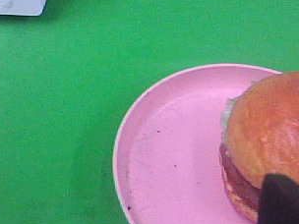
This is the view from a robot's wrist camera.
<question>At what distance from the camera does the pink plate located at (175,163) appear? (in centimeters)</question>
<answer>Approximately 40.8 centimeters.</answer>
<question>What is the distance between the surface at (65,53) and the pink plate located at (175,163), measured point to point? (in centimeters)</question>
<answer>Approximately 17.6 centimeters.</answer>
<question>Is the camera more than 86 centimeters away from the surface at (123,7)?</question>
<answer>No.</answer>
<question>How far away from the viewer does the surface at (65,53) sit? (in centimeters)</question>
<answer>Approximately 50.1 centimeters.</answer>
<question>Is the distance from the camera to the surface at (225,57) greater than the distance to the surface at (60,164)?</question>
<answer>Yes.</answer>
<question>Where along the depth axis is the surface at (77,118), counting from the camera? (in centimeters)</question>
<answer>Approximately 44.9 centimeters.</answer>
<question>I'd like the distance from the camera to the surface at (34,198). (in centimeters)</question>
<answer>Approximately 39.6 centimeters.</answer>
